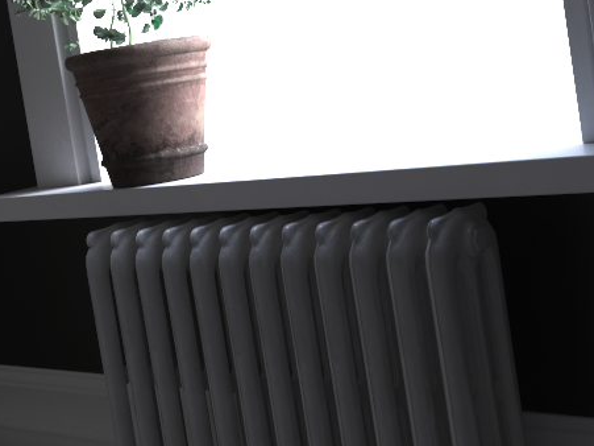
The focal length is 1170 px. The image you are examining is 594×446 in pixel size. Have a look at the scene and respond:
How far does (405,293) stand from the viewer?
7.58 ft

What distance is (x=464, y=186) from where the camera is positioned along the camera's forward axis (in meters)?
2.28

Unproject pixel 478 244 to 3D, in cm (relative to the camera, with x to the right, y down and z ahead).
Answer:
(34, 4, 230)

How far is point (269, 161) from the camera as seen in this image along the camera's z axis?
3.00 m

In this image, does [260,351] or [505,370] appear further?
[260,351]

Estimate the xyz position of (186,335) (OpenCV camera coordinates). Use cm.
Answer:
(-26, 26, 270)

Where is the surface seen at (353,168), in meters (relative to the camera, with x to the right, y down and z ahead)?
(0.12, -0.12, 2.51)

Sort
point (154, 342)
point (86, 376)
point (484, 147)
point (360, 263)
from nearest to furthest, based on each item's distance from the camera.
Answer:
point (360, 263)
point (484, 147)
point (154, 342)
point (86, 376)

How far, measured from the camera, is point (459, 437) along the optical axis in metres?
2.30

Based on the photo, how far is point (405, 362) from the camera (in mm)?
2330

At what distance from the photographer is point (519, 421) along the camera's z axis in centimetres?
244

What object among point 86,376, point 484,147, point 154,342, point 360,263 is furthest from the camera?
point 86,376

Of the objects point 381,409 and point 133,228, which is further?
point 133,228

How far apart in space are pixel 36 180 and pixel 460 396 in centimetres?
169

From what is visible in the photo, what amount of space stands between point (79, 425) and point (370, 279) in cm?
152

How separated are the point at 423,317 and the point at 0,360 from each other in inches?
73.3

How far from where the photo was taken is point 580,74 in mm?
2298

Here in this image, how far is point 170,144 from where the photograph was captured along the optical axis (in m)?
2.82

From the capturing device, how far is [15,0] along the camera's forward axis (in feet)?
8.97

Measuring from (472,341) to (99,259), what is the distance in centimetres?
97

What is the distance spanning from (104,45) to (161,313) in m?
0.85

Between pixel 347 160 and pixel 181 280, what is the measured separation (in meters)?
0.47

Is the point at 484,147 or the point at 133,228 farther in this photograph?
the point at 133,228
